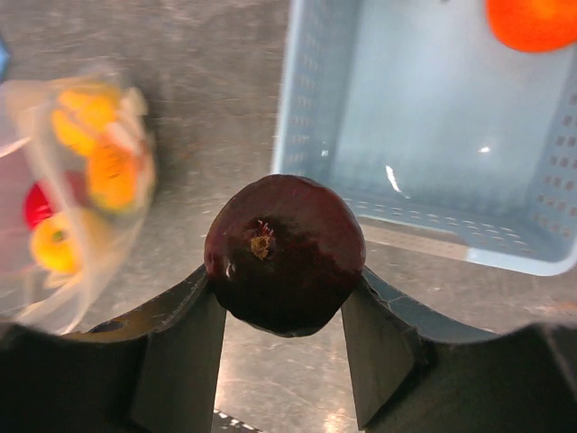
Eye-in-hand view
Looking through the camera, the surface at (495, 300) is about 32.0 centimeters away.
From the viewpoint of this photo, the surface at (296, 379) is 39.6 centimeters away.
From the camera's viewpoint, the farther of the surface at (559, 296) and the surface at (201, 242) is the surface at (201, 242).
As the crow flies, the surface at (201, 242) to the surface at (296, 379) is 18.8 centimeters.
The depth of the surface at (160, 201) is 39.1 centimeters.
